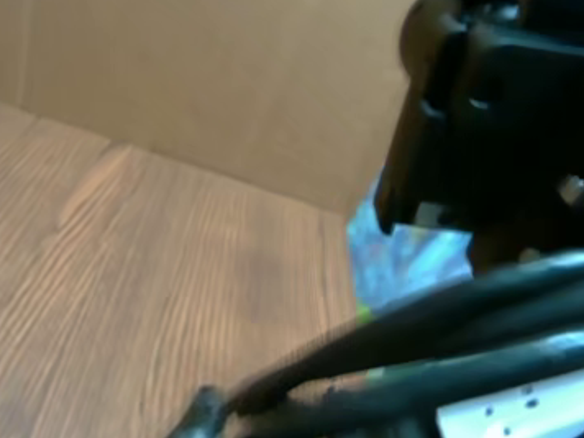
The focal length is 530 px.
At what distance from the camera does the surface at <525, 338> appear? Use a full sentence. The surface at <525, 338> is at a depth of 89 millimetres.
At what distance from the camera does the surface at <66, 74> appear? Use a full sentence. The surface at <66, 74> is at a depth of 813 millimetres.
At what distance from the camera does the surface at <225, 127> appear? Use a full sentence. The surface at <225, 127> is at a depth of 862 millimetres.
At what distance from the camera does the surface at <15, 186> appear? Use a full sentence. The surface at <15, 186> is at a depth of 696 millimetres.
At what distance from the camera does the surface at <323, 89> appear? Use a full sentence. The surface at <323, 89> is at a depth of 824 millimetres.
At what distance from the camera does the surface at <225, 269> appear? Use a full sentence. The surface at <225, 269> is at a depth of 727 millimetres.
